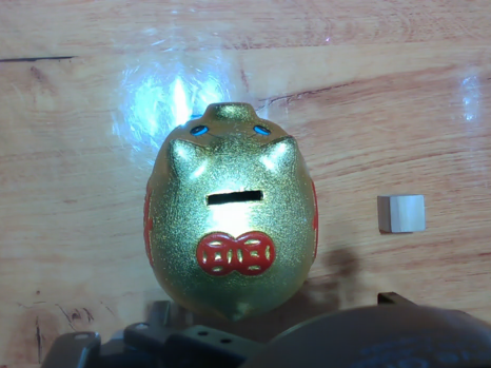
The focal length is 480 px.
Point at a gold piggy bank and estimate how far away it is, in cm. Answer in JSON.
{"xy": [231, 204], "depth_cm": 30.8}
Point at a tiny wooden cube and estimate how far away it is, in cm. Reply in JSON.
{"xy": [399, 207], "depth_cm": 39.5}
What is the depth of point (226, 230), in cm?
30.5
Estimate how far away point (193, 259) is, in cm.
31.1
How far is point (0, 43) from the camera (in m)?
0.42
